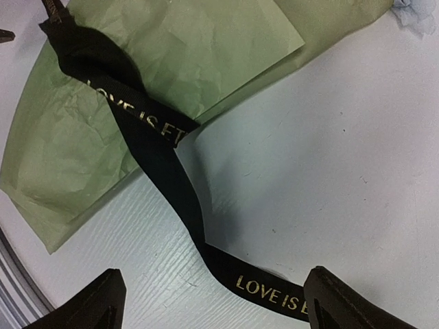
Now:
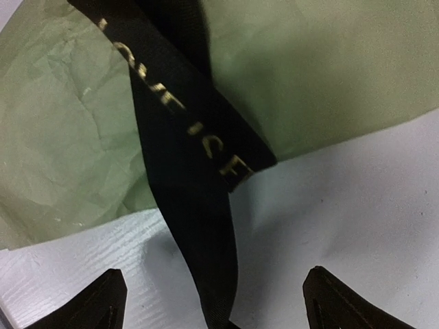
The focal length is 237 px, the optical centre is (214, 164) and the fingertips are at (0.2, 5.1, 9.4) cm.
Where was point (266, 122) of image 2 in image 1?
[179, 103]
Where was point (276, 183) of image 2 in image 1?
[214, 141]
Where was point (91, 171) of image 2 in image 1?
[102, 158]
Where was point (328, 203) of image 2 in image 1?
[255, 143]
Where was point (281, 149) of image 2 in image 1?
[194, 115]
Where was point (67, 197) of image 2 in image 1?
[91, 179]
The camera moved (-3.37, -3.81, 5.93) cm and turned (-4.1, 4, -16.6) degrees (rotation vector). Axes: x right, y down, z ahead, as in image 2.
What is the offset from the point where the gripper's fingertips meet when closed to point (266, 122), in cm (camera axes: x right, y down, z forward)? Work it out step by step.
In image 1: (179, 103)
Lens distortion: small
With the camera's turn undone = (179, 103) rotated by (4.1, -4, 16.6) degrees = (183, 74)
Disparity in x = 183 - 266 = -83 px
Pixels from centre = 183 - 214 = -31 px
Depth = (focal length * move right - pixels from centre * move ahead) / disparity = (237 * (-3.37) - (-31) * 5.93) / (-83) = (-798.69 - (-183.83)) / (-83) = -614.86 / (-83) = 7.4 cm
Right of the camera = (x - centre x) * depth / focal length = (266 - 214) * 7.4 / 237 = 1.6 cm
Down from the camera = (y - centre y) * depth / focal length = (122 - 164) * 7.4 / 237 = -1.3 cm
From the fingertips = (right, down, depth) - fingertips = (1.6, -1.3, 7.4) - (0.2, 5.1, 9.4) = (1.4, -6.4, -2.0) cm
Between the fingers? no
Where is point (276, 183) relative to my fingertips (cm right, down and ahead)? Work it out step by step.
In image 1: (214, 141)
Lens distortion: small
With the camera's turn undone = (214, 141) rotated by (4.1, -4, 16.6) degrees = (207, 122)
Disparity in x = 207 - 276 = -69 px
Pixels from centre = 207 - 214 = -7 px
Depth = (focal length * move right - pixels from centre * move ahead) / disparity = (237 * (-3.37) - (-7) * 5.93) / (-69) = (-798.69 - (-41.51)) / (-69) = -757.18 / (-69) = 11.0 cm
Right of the camera = (x - centre x) * depth / focal length = (276 - 214) * 11.0 / 237 = 2.9 cm
Down from the camera = (y - centre y) * depth / focal length = (183 - 164) * 11.0 / 237 = 0.9 cm
From the fingertips = (right, down, depth) - fingertips = (2.9, 0.9, 11.0) - (0.2, 5.1, 9.4) = (2.7, -4.2, 1.6) cm
Between the fingers? no
